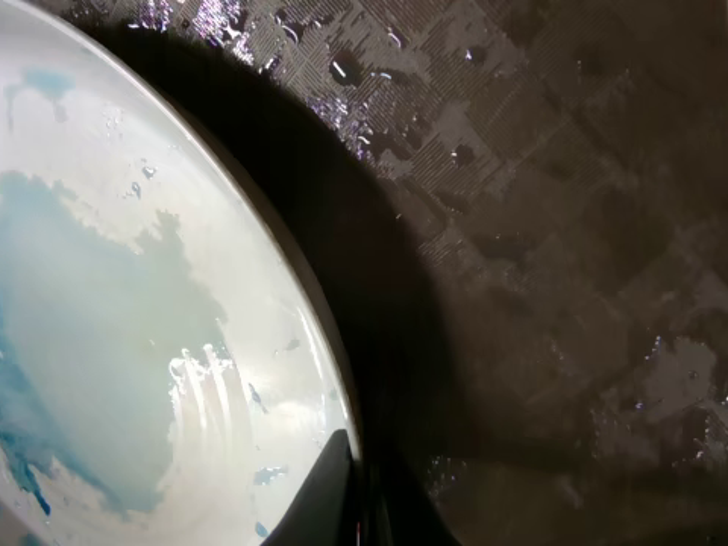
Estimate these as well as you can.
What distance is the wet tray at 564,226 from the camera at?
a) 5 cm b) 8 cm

b)

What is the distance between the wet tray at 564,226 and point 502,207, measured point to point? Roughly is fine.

1 cm

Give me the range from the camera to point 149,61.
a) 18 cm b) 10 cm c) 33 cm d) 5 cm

b)

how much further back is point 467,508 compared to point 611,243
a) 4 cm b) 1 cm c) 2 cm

c)

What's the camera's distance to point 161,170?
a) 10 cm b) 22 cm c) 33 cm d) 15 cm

a)

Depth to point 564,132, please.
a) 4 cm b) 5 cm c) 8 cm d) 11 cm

c)

